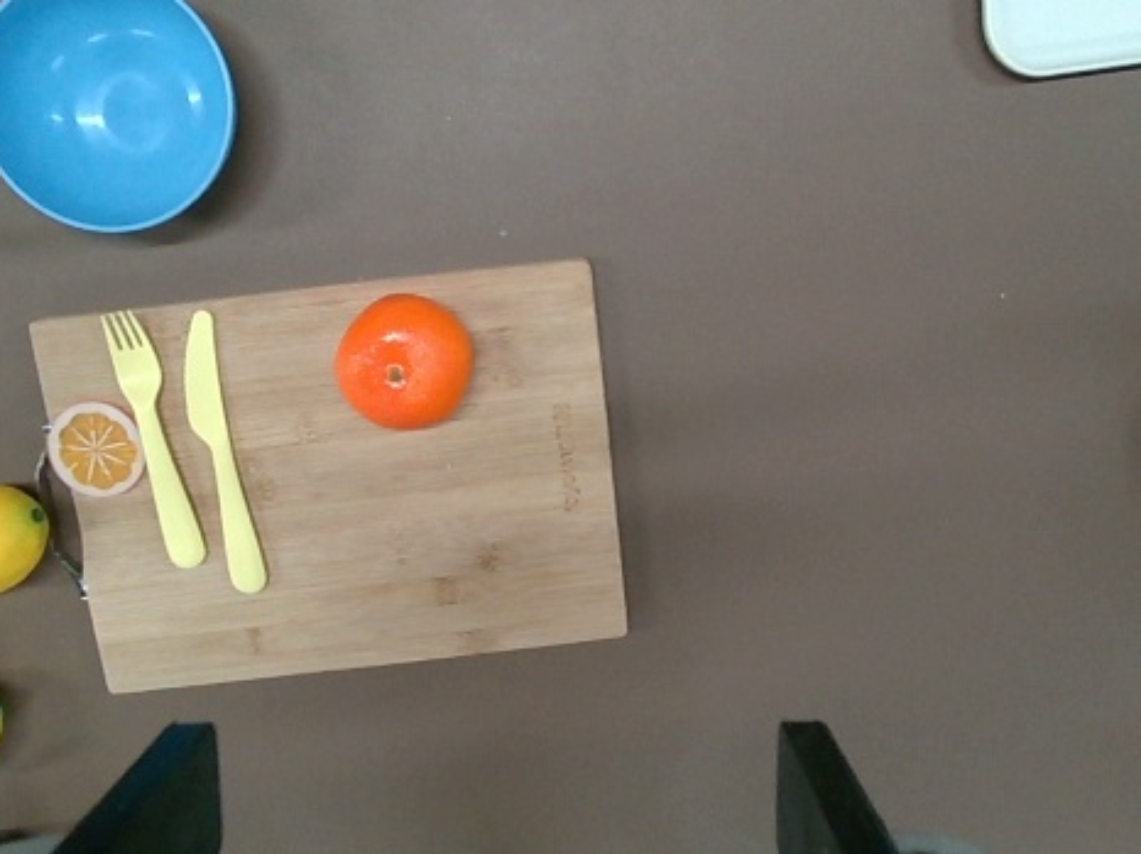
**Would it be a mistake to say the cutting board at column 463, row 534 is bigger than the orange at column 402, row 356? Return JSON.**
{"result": "no"}

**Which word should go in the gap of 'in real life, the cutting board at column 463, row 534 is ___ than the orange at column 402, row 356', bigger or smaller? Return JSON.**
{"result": "bigger"}

